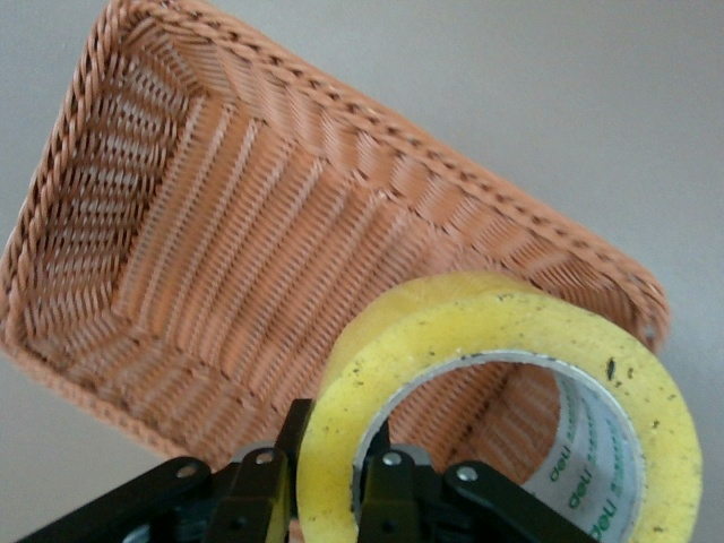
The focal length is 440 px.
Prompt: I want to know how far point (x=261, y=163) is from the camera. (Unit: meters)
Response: Approximately 0.291 meters.

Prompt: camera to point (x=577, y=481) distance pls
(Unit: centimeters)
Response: Approximately 14.4 centimeters.

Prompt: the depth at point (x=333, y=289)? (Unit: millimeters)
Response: Approximately 302 millimeters.

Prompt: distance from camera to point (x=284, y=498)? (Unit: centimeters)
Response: Approximately 11.0 centimeters.

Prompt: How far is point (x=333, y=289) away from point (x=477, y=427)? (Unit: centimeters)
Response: Approximately 13.9 centimeters.

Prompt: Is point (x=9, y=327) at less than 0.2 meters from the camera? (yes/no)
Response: No.

